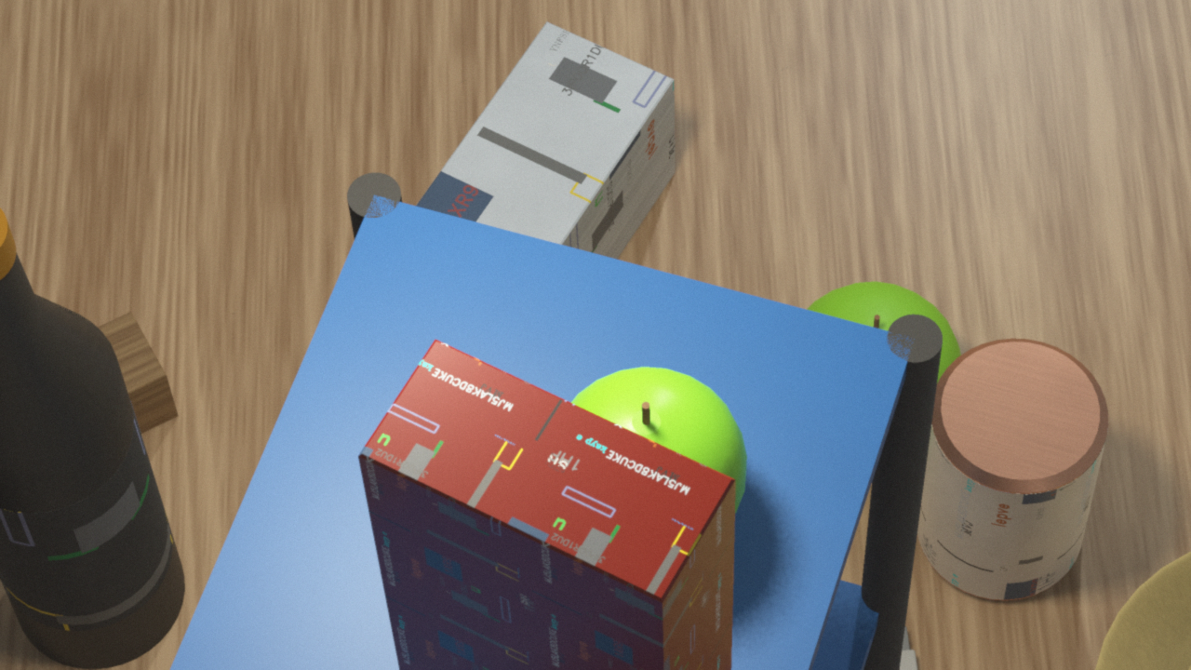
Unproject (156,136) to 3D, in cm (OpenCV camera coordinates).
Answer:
(-21.3, -9.6, 154.3)

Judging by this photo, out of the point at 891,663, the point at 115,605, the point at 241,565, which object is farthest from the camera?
the point at 115,605

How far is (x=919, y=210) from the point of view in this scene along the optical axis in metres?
1.509

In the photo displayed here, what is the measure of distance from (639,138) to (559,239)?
0.225ft

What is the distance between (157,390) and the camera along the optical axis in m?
1.437

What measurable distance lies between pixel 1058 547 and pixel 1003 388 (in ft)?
0.270

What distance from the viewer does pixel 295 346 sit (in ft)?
4.859

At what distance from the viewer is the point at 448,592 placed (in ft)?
2.763

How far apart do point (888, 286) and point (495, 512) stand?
648 millimetres

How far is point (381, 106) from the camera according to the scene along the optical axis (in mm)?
1548

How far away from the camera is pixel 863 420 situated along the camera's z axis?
101.3 centimetres

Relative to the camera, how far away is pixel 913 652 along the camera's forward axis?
1.385 meters

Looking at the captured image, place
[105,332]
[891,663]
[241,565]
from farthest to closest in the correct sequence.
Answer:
[105,332] → [891,663] → [241,565]

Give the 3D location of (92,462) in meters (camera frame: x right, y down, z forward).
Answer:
(-0.199, 0.051, 1.258)

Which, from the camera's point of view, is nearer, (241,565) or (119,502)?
(241,565)

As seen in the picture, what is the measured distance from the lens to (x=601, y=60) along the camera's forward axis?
1.462m

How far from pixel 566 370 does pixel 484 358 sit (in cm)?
2.7

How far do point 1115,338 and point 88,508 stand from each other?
48.8 centimetres

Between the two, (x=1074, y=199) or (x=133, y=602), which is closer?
(x=133, y=602)

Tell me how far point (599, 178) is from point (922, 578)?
0.229 m

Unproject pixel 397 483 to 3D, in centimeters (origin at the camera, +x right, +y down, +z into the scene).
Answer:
(-5.0, 3.7, 80.0)

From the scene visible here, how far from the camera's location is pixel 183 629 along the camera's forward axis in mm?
1409
